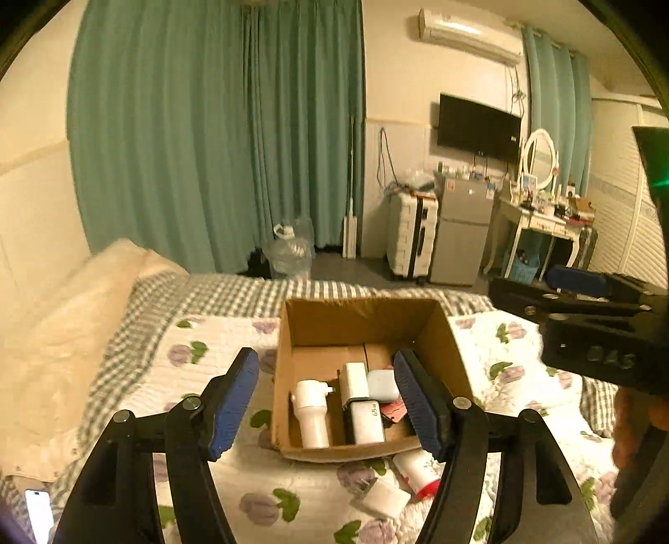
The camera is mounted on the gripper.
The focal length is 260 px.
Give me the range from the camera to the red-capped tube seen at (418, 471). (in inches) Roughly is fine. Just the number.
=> 9
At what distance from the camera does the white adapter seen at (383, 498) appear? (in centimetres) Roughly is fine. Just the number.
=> 22
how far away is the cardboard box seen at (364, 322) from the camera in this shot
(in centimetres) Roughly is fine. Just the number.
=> 37
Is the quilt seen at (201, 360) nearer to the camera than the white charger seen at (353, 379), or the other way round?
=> white charger
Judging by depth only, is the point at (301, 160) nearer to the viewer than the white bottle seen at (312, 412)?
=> No.
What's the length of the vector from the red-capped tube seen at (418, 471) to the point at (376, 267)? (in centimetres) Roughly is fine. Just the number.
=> 194
